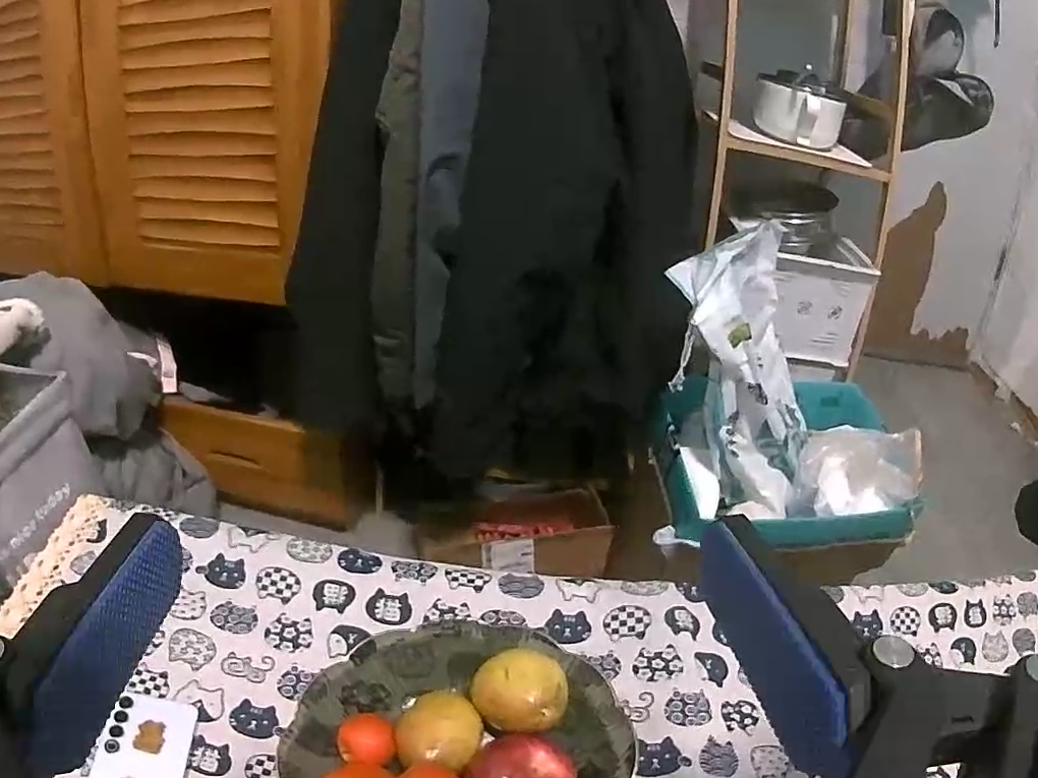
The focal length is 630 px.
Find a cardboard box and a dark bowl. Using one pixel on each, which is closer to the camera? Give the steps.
Cardboard box: at (533, 533), depth: about 87.1 cm
Dark bowl: at (387, 671), depth: about 45.4 cm
Compare the depths: 45.4 < 87.1
Answer: dark bowl
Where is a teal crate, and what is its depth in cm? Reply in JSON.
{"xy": [827, 405], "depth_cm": 81.3}
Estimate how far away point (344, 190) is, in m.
0.675
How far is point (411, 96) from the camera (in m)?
0.617
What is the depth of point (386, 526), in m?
1.048
